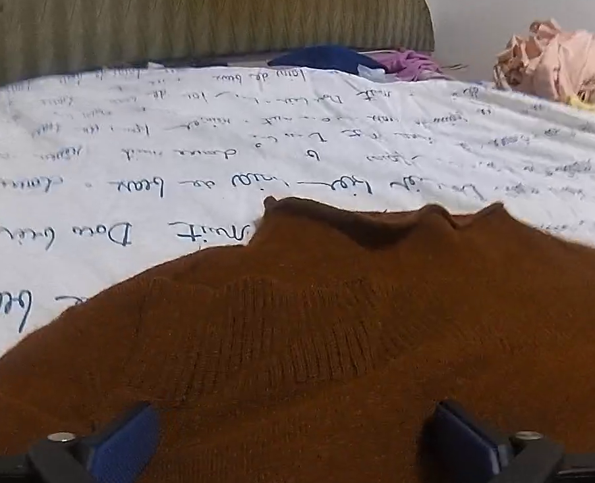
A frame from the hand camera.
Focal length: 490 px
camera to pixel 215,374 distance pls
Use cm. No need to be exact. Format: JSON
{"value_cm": 17}
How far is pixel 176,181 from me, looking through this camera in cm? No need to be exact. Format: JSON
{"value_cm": 33}
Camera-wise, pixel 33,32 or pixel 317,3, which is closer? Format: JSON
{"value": "pixel 33,32"}
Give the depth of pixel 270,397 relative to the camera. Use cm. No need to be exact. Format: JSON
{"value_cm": 16}
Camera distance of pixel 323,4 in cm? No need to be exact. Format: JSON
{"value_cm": 162}
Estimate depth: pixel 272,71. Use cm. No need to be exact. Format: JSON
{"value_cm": 64}
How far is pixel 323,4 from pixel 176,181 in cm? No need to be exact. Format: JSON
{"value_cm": 153}
